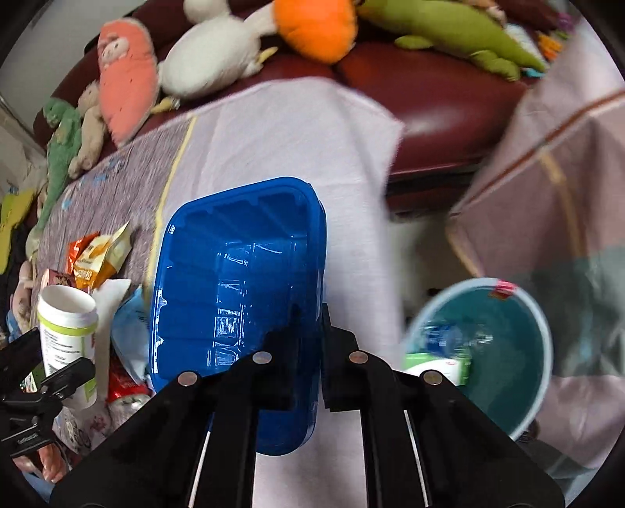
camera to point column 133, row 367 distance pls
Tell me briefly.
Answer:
Roughly 16.5 cm from the viewpoint.
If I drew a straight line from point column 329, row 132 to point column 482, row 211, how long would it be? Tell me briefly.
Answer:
About 23.3 cm.
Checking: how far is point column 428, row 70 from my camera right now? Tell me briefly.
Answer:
I'd say 39.3 cm.
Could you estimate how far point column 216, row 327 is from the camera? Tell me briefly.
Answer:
Around 17.1 cm.
